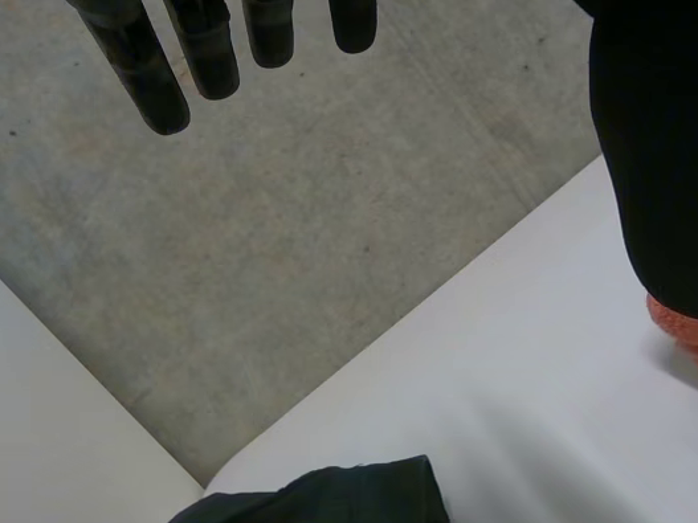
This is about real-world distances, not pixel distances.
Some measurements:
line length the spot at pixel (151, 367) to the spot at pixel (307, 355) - 195 mm
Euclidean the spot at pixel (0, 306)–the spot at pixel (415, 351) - 460 mm
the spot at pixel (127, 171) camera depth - 626 mm
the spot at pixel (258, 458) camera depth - 618 mm
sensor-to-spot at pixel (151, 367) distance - 664 mm
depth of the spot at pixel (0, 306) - 589 mm
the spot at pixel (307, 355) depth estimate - 678 mm
